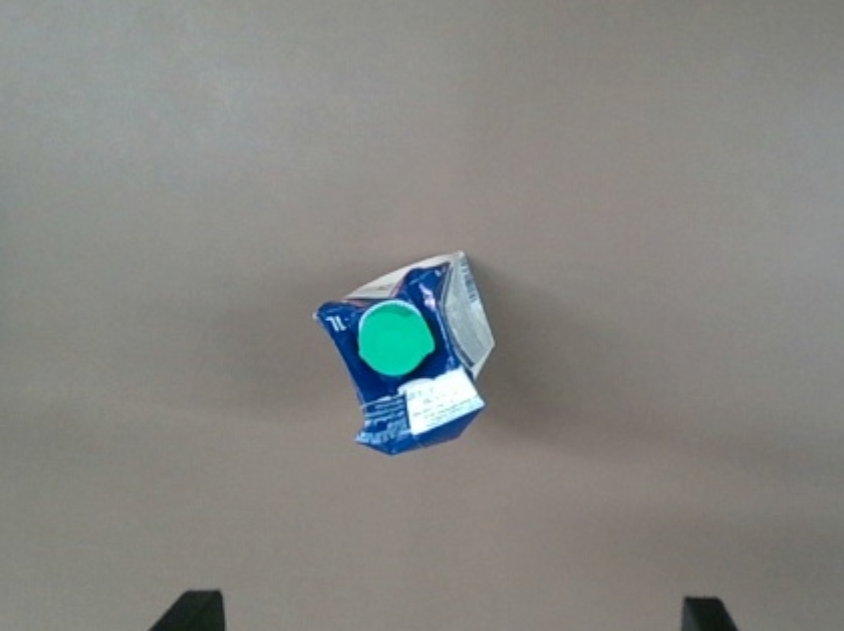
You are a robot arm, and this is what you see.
Question: Left/right offset of the milk at 403,367 with respect to the end effector? No need to be exact.
Answer: Just about 4 centimeters left.

